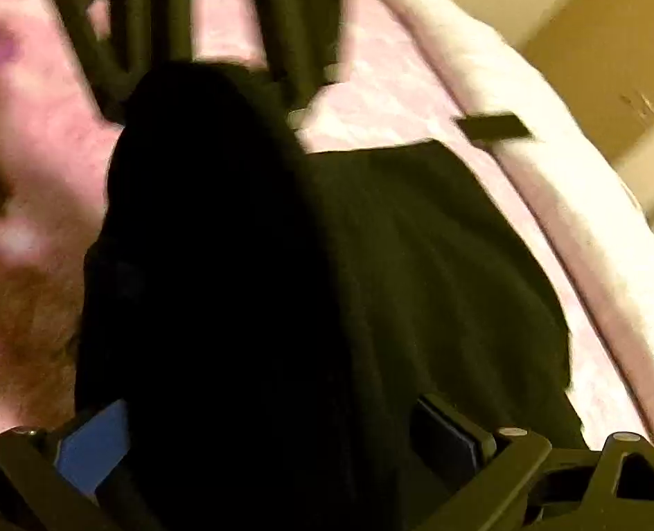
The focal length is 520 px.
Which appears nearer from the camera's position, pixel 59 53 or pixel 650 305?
pixel 59 53

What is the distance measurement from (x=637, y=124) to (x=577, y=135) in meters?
1.082

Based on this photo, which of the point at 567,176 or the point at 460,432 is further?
the point at 567,176

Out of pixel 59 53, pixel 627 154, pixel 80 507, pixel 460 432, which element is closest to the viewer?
pixel 80 507

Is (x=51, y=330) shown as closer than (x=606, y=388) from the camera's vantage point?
Yes

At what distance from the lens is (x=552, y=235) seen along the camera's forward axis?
875mm

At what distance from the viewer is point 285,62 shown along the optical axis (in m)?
0.178

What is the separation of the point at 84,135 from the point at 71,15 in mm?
150

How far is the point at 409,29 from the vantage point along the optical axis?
3.885 feet

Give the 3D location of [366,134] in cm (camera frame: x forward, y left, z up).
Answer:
(54.9, -4.4, 14.1)

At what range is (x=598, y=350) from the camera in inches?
27.91

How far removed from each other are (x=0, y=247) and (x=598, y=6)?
264.7 cm

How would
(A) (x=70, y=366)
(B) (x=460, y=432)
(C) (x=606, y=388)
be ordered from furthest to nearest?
(C) (x=606, y=388), (A) (x=70, y=366), (B) (x=460, y=432)

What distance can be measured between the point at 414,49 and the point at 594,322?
702 mm

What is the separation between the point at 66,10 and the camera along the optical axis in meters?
0.123

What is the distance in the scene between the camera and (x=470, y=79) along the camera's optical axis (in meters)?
1.062

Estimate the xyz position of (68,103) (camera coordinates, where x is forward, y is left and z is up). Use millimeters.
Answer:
(268, 149, 98)

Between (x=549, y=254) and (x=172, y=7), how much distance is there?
30.48 inches

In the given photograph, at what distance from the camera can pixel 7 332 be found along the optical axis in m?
0.170

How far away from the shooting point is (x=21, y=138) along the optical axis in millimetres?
229

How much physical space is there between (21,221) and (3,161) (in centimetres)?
3.9

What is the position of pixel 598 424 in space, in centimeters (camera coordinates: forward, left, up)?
(53.9, -33.0, -18.3)

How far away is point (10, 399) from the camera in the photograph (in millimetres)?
156
